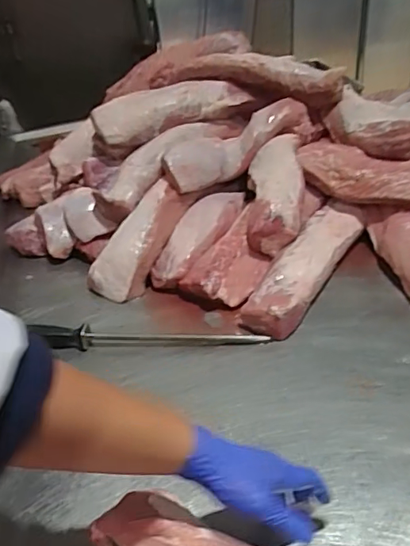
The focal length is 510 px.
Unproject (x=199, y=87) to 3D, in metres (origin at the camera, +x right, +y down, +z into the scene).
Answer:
(-0.012, -0.406, 1.139)

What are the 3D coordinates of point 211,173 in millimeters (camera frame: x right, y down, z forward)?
(13, -204, 1063)

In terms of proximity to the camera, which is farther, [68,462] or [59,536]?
[59,536]

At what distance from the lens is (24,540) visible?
551mm

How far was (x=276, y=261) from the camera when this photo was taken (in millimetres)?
921

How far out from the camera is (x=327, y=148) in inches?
42.74

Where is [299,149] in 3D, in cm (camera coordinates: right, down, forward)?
(19.9, -26.1, 109.5)

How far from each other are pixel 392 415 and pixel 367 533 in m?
0.17

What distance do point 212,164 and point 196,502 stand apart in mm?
689

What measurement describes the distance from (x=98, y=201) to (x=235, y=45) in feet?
1.74

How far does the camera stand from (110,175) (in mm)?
1084

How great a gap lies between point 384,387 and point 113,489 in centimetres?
38.4

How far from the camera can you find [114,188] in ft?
3.40

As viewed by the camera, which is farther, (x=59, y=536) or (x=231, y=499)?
(x=59, y=536)

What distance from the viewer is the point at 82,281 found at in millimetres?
1024

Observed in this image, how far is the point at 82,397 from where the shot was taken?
0.41m

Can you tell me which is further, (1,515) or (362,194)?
(362,194)

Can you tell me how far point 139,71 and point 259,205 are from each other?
1.643 feet

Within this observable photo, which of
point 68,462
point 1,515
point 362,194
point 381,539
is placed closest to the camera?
point 68,462

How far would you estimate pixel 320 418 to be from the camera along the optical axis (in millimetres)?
664

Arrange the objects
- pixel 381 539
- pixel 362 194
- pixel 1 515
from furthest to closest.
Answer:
pixel 362 194 > pixel 1 515 > pixel 381 539

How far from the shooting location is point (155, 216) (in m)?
0.98

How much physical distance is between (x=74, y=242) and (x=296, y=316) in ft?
1.67
